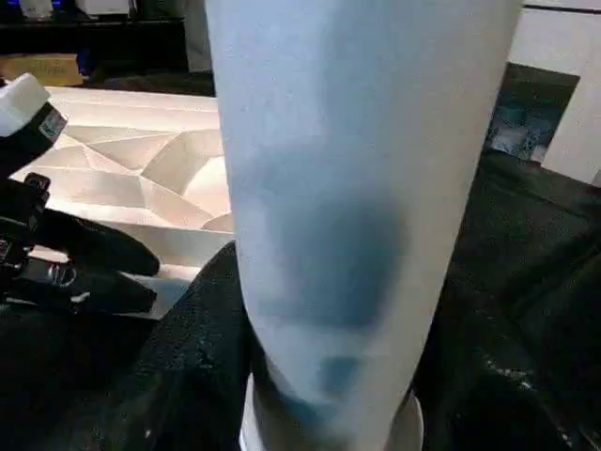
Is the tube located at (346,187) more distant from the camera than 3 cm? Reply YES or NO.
YES
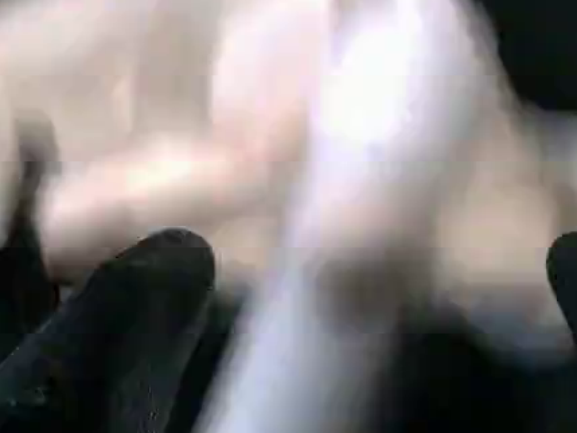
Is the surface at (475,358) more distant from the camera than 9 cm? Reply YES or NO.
YES
